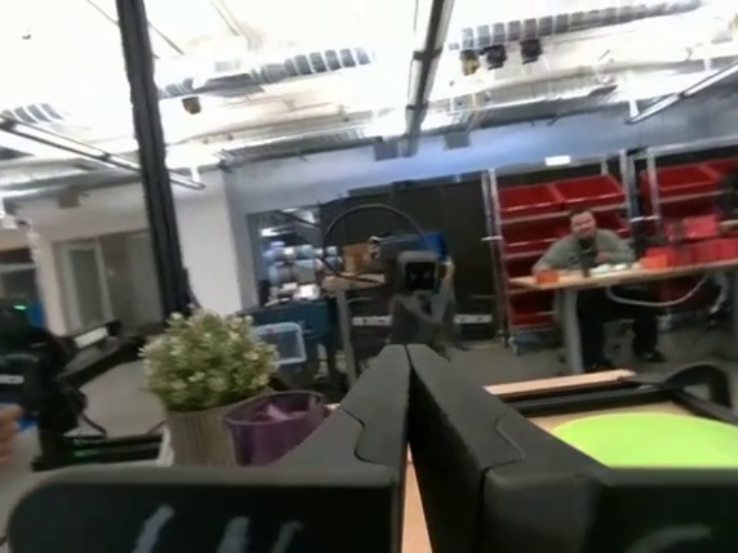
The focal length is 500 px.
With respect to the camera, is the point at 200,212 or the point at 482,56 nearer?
the point at 482,56

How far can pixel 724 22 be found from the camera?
11.913 feet

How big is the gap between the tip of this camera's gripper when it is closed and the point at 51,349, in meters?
0.900

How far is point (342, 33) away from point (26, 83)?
2.290 metres

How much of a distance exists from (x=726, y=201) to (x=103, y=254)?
5.170 m

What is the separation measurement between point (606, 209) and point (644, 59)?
4.049ft

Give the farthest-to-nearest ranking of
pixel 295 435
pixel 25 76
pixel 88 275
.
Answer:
pixel 88 275 → pixel 25 76 → pixel 295 435

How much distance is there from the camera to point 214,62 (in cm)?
349.8

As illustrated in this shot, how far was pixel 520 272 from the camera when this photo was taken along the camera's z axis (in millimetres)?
3744

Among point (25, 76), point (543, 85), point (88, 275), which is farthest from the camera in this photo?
point (88, 275)

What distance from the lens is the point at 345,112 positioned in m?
4.525

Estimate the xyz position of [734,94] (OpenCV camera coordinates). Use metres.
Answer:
(3.089, -1.544, 4.290)

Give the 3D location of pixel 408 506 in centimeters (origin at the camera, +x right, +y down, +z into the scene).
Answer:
(4.3, 25.3, 54.6)

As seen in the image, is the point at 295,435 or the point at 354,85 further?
the point at 354,85

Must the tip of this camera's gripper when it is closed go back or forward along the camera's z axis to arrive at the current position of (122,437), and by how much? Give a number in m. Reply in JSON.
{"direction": "forward", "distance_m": 0.729}

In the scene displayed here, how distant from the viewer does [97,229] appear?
4761 mm

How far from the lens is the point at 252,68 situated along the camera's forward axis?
137.58 inches

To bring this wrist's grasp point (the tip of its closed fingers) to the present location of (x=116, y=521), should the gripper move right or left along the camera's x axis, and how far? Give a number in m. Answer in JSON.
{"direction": "left", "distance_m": 0.026}

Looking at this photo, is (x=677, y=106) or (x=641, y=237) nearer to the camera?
(x=641, y=237)

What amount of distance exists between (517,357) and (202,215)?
3245 millimetres

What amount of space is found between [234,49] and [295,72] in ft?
1.493

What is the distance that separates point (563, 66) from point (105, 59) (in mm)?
3381

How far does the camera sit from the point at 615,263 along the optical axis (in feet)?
10.565

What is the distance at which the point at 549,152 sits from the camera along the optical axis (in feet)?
14.722

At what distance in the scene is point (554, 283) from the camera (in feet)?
10.050

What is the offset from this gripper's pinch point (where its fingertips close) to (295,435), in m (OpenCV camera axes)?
(-0.072, 0.120, 0.324)

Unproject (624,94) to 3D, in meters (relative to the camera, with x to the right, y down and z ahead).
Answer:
(2.129, -1.519, 4.203)
